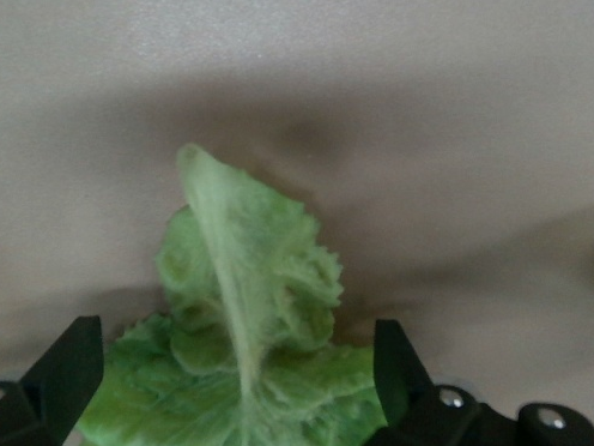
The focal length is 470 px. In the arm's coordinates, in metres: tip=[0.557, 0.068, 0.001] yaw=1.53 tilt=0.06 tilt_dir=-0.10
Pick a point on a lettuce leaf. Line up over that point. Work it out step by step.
Lettuce leaf: pixel (240, 369)
Going straight down, the gripper lands at: (243, 331)
Gap right in the image ≈ -0.001 m
Gap up in the image ≈ -0.008 m
Image right, in the arm's axes = (cos(yaw), sin(yaw)) = (cos(1.53), sin(1.53)) = (0.041, 0.999)
Image up, in the arm's axes = (-sin(yaw), cos(yaw)) = (-0.999, 0.041)
Move = gap right × image right + gap up × image up = -0.001 × (0.041, 0.999) + (-0.008) × (-0.999, 0.041) = (0.008, -0.001) m
Goal = tip + move = (0.557, 0.068) + (0.008, -0.001) = (0.565, 0.067) m
Distance to move = √(0.008² + (-0.001)²) = 0.008 m
Lined up before the move (within 0.02 m)? 0.008 < 0.02, so yes
